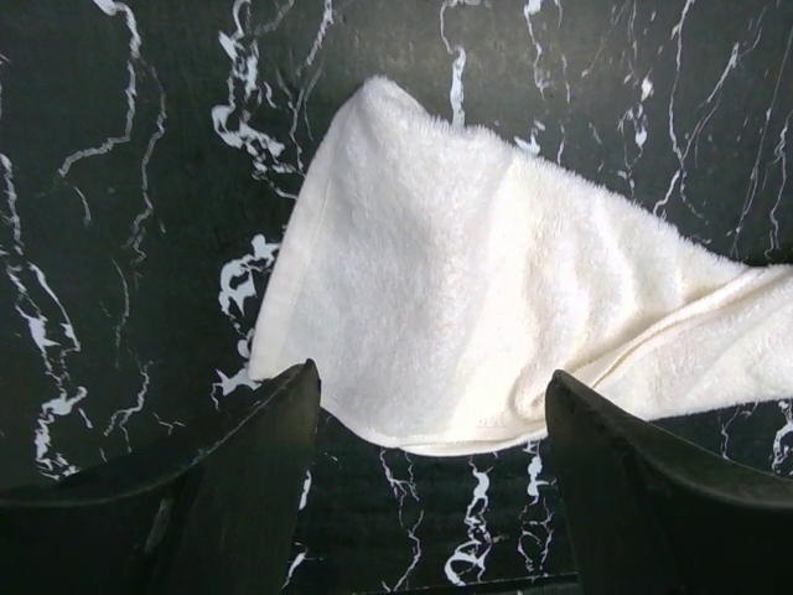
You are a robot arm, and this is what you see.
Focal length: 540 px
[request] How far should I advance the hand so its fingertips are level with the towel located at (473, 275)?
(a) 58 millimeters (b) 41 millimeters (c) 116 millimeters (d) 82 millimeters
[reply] (d) 82 millimeters
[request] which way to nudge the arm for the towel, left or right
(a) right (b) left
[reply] (a) right
